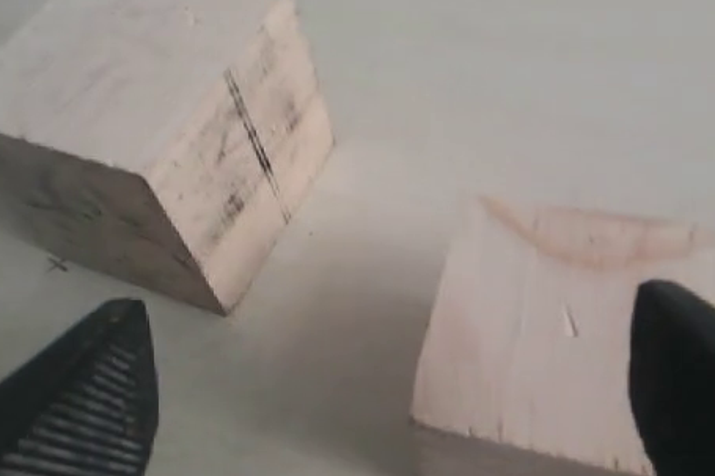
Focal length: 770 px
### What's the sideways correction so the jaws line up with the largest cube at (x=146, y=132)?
left: 62 millimeters

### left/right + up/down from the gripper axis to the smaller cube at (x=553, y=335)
right: 37 millimeters, down: 26 millimeters

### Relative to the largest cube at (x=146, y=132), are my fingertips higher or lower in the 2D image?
lower

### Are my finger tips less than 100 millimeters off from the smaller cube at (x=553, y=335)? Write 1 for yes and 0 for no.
1

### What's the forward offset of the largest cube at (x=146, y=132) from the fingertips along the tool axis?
94 millimeters

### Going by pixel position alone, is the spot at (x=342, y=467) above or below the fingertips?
below

